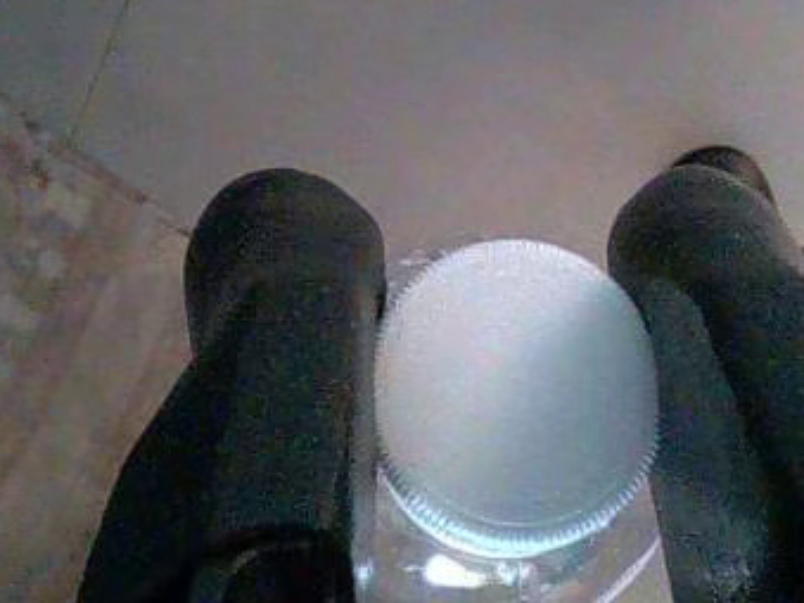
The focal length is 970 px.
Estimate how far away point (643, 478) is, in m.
0.085
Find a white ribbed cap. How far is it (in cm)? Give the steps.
Location: (513, 366)
Endpoints: (517, 240), (517, 556)
Apparent size = 556 - 240 = 316 px
Physical size ≈ 2.9 cm
Depth = focal length * physical size / apparent size = 970 * 2.9 / 316 = 8.9 cm
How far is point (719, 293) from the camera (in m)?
0.079
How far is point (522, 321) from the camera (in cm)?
8.8
